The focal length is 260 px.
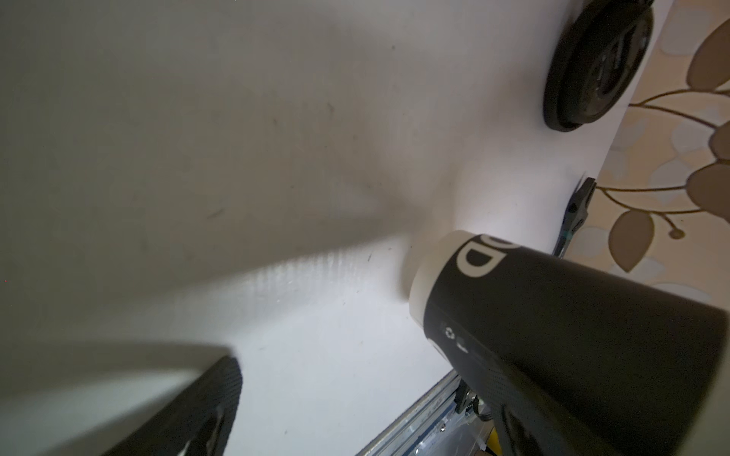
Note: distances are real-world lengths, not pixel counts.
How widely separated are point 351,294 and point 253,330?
0.05m

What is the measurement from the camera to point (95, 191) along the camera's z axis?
0.192 feet

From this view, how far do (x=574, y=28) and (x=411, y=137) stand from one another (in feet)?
0.52

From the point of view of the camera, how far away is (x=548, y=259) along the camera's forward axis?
11.3cm

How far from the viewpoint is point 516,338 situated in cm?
9.6

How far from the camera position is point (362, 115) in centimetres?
9.8

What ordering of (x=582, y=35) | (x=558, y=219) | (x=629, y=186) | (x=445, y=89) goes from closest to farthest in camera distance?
(x=445, y=89)
(x=582, y=35)
(x=558, y=219)
(x=629, y=186)

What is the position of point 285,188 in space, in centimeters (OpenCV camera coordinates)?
(-2.7, -1.3, 8.8)

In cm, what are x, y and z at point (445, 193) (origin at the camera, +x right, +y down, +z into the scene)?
(4.9, -2.0, 15.3)

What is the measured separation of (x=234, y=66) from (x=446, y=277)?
0.11 m

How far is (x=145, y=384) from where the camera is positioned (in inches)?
3.14

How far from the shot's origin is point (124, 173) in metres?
0.06

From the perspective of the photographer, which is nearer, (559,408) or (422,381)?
(559,408)

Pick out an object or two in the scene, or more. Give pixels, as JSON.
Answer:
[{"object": "dark paper cup", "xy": [552, 323]}]

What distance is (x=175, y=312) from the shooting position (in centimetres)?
7.8

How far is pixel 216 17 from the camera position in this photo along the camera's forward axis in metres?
0.06

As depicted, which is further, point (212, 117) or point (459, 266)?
point (459, 266)

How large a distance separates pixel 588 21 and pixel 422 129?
6.11 inches
